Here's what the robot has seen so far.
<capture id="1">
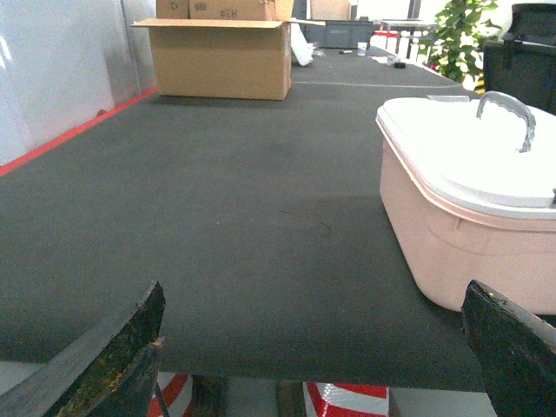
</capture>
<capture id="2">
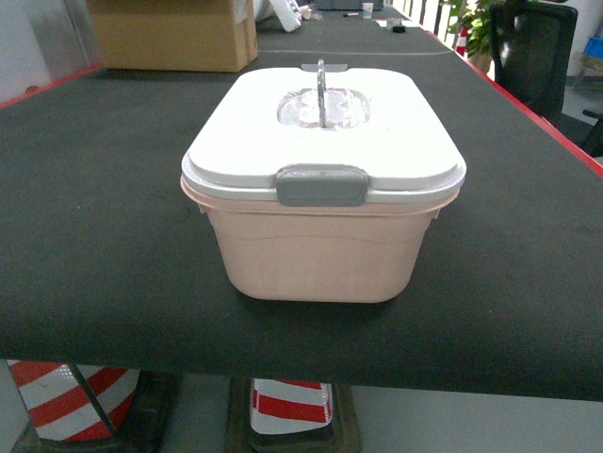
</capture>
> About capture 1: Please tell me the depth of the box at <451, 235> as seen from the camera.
32.0 cm
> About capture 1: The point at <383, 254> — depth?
47.1 cm
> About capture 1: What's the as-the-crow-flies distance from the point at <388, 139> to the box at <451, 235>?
18.5 cm
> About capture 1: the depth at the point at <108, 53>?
110.1 cm
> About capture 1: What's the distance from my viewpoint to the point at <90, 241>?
49.6 cm
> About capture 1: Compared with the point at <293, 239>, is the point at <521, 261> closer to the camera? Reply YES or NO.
YES
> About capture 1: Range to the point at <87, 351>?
7.0 cm
